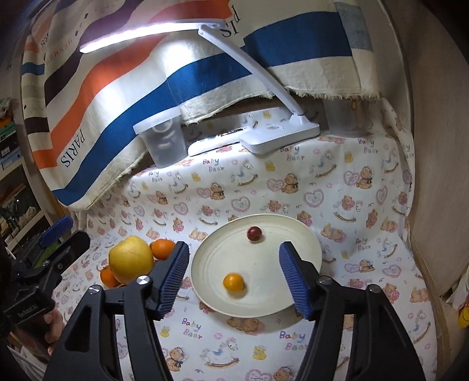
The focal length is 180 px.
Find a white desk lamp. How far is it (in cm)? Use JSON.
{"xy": [259, 140], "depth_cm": 25.2}
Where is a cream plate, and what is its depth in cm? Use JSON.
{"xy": [227, 250], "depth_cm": 29.7}
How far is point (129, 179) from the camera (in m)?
0.364
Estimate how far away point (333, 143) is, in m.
0.236
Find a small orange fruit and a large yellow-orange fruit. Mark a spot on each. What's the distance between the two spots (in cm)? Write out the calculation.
Small orange fruit: pixel (233, 282), depth ~ 21.3 cm
Large yellow-orange fruit: pixel (131, 258), depth ~ 23.5 cm
Gap across the image ~ 16.0 cm
Depth gap = 23.5 - 21.3 = 2.2 cm
Distance = sqrt(gap across the image**2 + depth gap**2) = sqrt(16.0**2 + 2.2**2) = 16.2 cm
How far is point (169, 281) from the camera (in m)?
0.077
